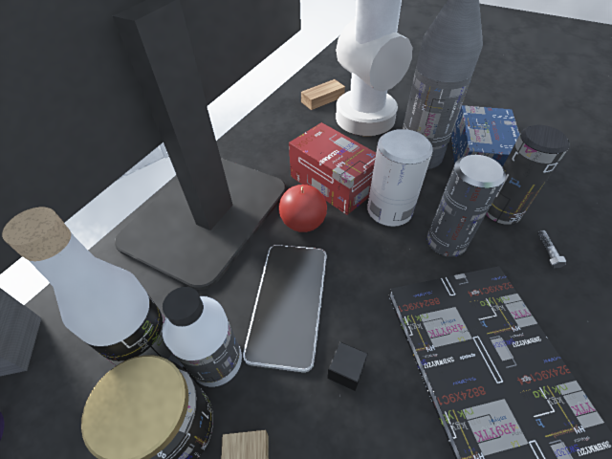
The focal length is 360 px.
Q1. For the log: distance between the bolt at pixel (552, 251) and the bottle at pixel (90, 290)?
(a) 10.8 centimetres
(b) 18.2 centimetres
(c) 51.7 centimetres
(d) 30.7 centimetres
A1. c

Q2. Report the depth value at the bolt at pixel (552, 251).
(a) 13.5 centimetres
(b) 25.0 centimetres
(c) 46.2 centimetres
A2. c

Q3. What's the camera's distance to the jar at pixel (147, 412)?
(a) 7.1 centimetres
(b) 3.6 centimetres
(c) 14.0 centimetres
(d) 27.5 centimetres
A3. d

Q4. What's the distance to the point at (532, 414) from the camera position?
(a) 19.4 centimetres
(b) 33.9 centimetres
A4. b

